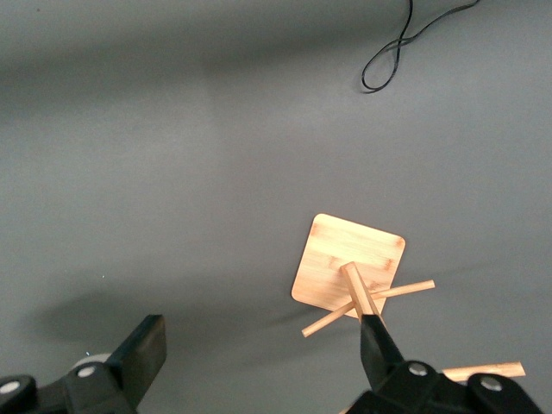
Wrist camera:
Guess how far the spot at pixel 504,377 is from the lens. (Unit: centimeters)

10.0 centimeters.

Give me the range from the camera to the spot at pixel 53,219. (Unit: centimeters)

60.5 centimeters.

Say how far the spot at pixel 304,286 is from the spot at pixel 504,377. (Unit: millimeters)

497 millimeters.

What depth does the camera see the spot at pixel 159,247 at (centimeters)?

60.0 centimeters.

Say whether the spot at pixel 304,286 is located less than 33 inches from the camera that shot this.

Yes.

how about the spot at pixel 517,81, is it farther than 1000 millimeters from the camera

No.

